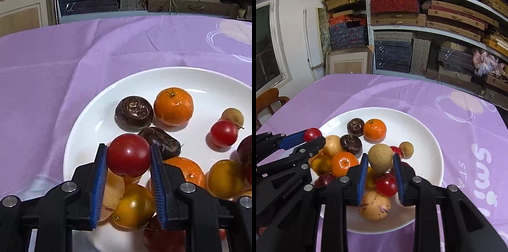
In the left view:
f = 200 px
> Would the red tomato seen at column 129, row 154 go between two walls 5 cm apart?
yes
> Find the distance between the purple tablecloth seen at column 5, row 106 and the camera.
28.8 cm
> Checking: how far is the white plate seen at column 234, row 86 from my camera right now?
24.7 cm
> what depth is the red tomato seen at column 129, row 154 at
10.8 cm
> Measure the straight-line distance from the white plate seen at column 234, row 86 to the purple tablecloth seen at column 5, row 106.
35.8 cm
